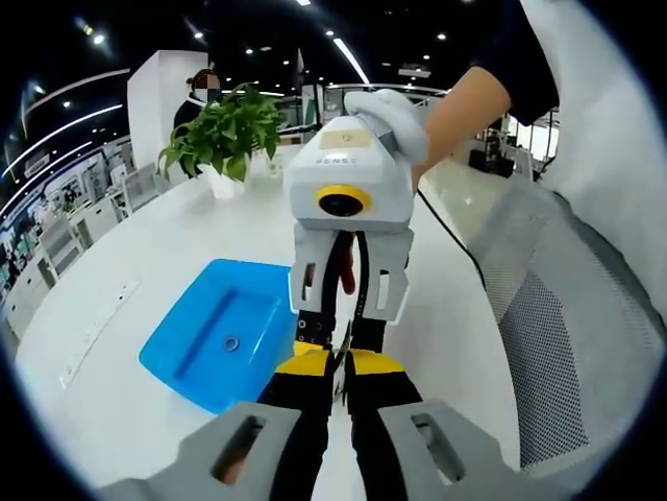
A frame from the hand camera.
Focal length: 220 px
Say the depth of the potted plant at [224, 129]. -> 42.2 centimeters
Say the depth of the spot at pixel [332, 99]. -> 486.8 centimeters
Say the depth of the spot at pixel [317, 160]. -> 9.5 centimeters
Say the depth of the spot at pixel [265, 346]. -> 17.5 centimeters
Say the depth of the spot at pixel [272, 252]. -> 35.7 centimeters
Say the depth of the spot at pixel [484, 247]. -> 32.2 centimeters
